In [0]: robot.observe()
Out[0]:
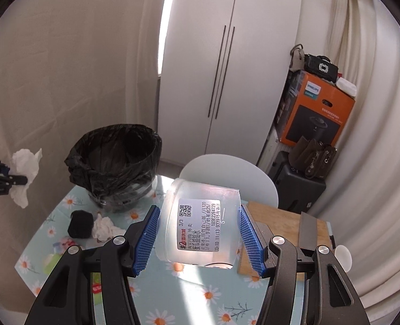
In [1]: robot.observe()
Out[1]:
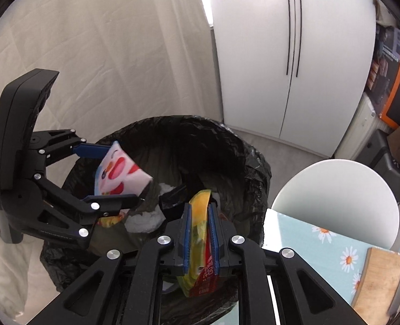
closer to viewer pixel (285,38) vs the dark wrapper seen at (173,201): the dark wrapper seen at (173,201)
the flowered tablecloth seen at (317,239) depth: 0.23 m
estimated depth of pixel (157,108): 0.67 m
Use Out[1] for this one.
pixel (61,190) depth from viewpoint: 0.10 m
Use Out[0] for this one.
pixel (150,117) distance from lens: 1.36 m
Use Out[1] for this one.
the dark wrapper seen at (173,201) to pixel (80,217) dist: 0.15 m
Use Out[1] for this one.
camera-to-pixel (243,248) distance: 0.07 m
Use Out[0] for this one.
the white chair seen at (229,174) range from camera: 0.61 m
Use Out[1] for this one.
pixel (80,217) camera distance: 0.09 m
